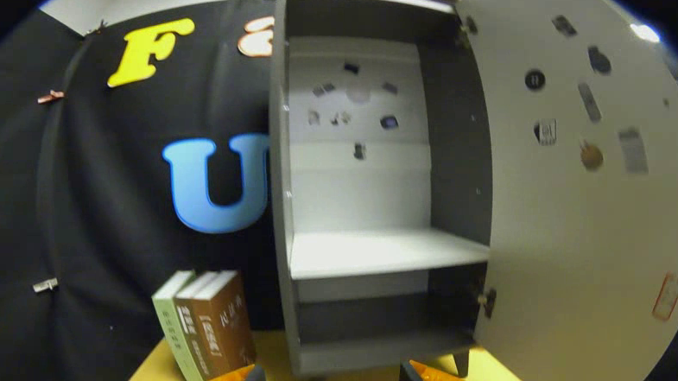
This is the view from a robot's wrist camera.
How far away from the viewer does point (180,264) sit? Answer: It's 70.5 cm away.
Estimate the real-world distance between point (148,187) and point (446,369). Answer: It's about 97.1 cm.
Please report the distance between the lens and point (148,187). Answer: Its depth is about 68.6 cm.
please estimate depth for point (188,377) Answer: That's 38.3 cm.
